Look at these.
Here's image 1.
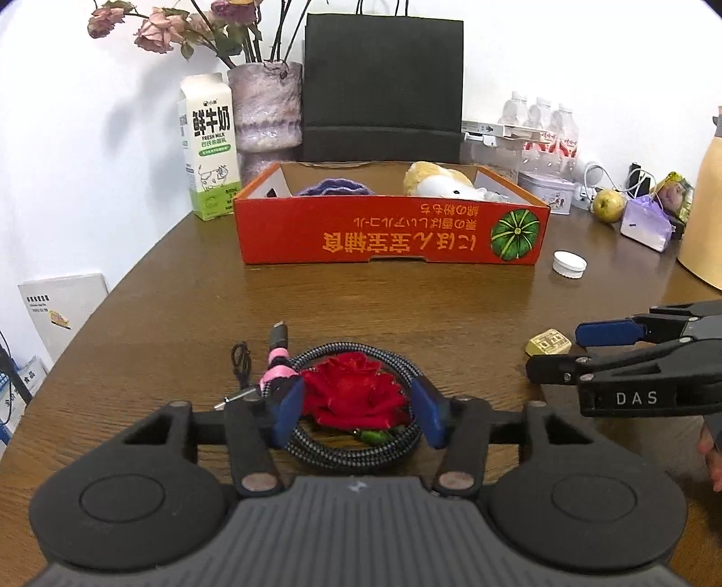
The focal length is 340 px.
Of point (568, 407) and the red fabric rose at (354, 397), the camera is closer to the red fabric rose at (354, 397).
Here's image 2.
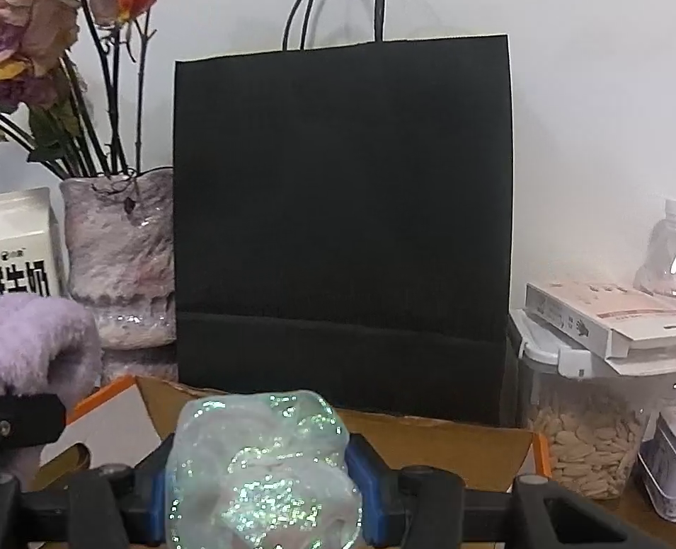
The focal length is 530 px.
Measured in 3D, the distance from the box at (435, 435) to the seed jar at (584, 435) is 11.3 cm.
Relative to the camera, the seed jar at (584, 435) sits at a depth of 33.8 cm.
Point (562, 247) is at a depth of 43.0 cm.
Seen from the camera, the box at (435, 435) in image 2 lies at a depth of 34.2 cm.
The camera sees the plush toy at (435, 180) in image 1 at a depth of 34.2 cm.
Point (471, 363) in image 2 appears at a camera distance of 34.5 cm.
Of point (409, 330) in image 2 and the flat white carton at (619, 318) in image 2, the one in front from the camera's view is the flat white carton at (619, 318) in image 2.
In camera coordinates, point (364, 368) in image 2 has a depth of 37.0 cm.
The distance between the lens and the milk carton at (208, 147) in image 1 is 42.3 cm.
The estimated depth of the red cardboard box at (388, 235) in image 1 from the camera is 32.0 cm.
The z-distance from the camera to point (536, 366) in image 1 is 18.6 cm.
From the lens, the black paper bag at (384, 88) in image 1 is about 44.7 cm away.
